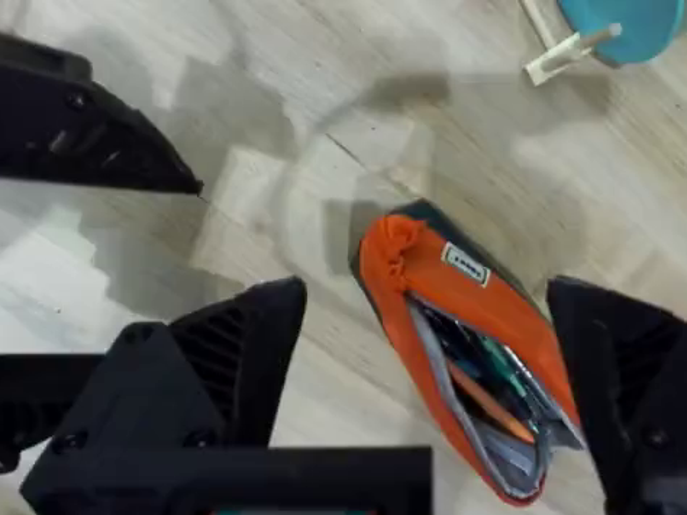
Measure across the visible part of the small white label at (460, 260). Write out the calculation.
Actual span: about 3.7 cm
Edge pixels: (444, 250), (488, 278)
Span in pixels = sqrt((488 - 444)^2 + (278 - 250)^2) = 52 px
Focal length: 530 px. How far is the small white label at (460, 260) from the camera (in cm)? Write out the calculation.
Depth = focal length * actual span / span in pixels = 530 * 3.7 / 52 = 37.7 cm
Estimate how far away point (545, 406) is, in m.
0.400
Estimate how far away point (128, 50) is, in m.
0.353
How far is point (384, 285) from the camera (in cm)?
33.6
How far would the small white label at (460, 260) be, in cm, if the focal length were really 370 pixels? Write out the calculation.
Depth = focal length * actual span / span in pixels = 370 * 3.7 / 52 = 26.3 cm
